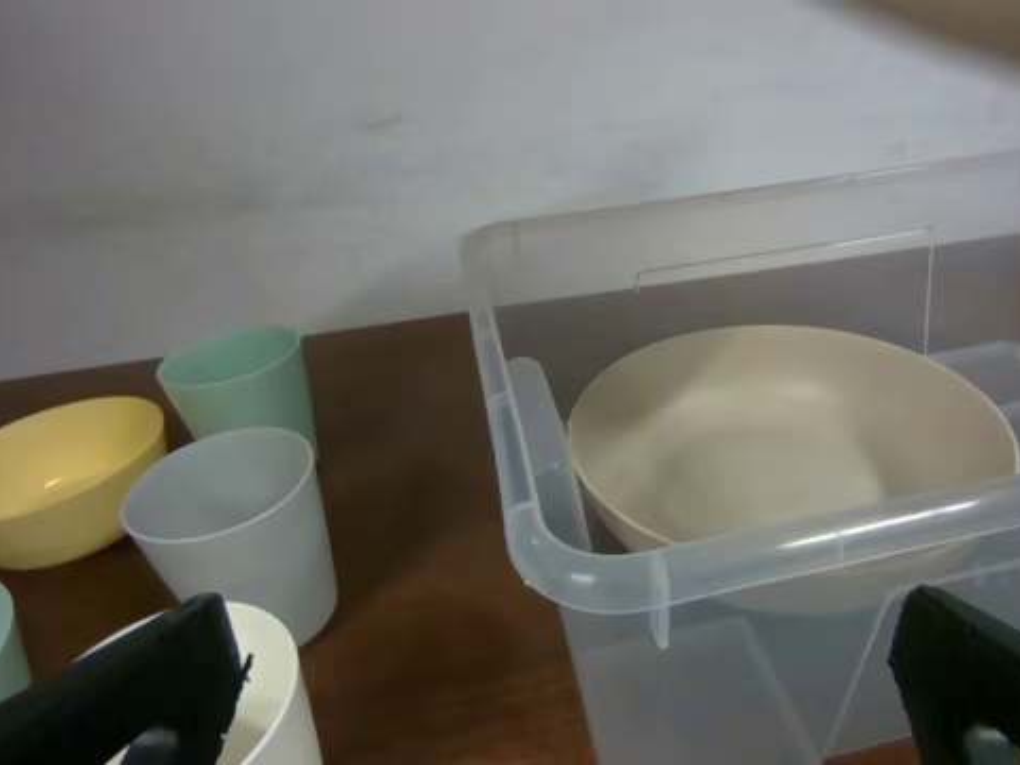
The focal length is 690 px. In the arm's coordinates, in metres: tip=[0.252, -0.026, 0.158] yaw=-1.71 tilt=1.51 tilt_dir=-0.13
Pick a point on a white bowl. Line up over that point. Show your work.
White bowl: pixel (749, 428)
Spot straight below the gripper: below the picture
Gap right in the picture ≈ 0.090 m
Gap up in the picture ≈ 0.268 m
Picture right, in the arm's axes = (cos(yaw), sin(yaw)) = (cos(-1.71), sin(-1.71)) = (-0.139, -0.990)
Picture up, in the arm's axes = (-sin(yaw), cos(yaw)) = (0.990, -0.139)
Move = gap right * picture right + gap up * picture up = 0.090 * (-0.139, -0.990) + 0.268 * (0.990, -0.139) = (0.253, -0.126) m
New position = tip + move = (0.252, -0.026) + (0.253, -0.126) = (0.505, -0.152) m
Length of the move = sqrt(0.253^2 + (-0.126)^2) = 0.283 m
Already lined up (within 0.02 m)? 0.283 >= 0.02, so no
